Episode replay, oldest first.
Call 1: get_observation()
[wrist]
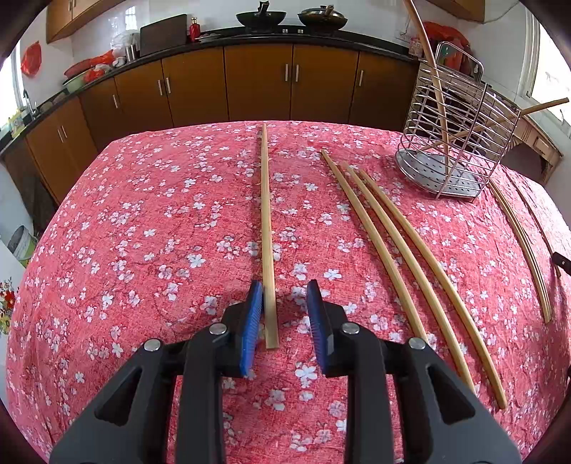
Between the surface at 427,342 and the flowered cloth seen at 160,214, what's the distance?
221 millimeters

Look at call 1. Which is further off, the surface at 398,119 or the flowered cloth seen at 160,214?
The surface at 398,119

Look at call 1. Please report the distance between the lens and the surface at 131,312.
112 millimeters

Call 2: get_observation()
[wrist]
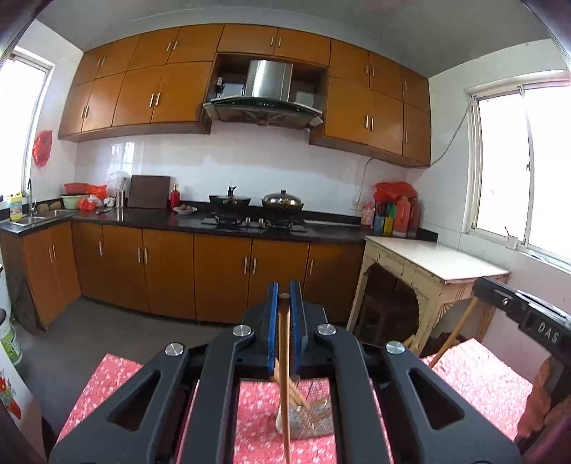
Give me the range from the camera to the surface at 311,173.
1897 millimeters

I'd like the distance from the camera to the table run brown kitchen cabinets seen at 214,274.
1373 millimeters

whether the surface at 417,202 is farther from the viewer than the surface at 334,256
Yep

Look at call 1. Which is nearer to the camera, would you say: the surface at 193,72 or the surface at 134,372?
The surface at 134,372

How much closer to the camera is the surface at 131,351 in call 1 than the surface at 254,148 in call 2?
1683 millimeters

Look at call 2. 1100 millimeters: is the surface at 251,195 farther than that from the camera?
Yep

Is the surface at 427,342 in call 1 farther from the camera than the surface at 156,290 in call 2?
Nope

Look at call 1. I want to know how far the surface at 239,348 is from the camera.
67 millimeters

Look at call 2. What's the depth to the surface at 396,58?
1377 millimeters

